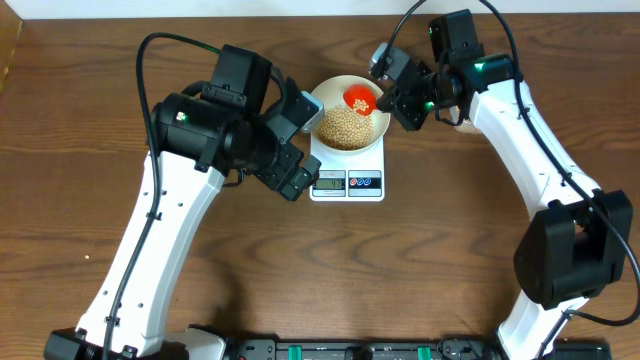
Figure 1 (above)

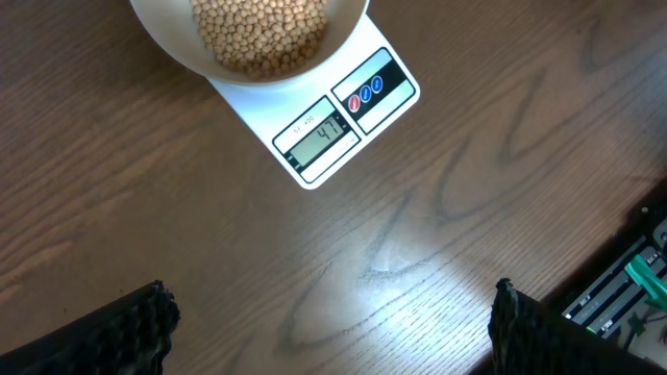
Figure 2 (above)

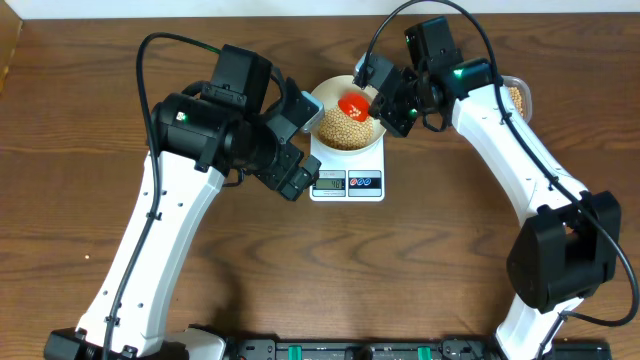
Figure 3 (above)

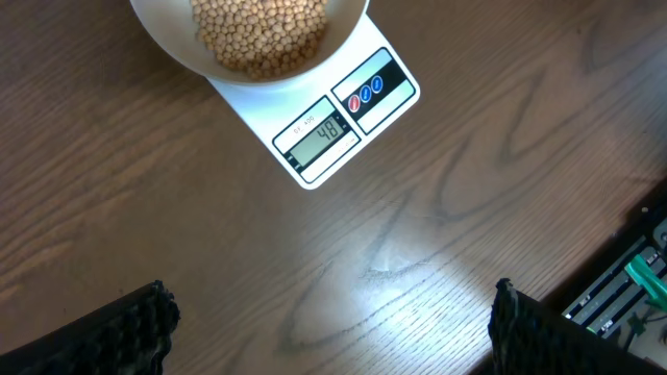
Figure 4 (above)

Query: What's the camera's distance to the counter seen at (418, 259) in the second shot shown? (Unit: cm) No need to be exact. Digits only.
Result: 35
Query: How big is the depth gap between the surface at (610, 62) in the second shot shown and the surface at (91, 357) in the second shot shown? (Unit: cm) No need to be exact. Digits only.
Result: 30
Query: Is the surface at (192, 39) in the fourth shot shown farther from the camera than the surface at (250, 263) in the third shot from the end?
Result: no
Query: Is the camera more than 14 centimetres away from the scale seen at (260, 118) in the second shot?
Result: yes
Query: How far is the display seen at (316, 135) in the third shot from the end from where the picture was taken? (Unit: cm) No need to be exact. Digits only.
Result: 32
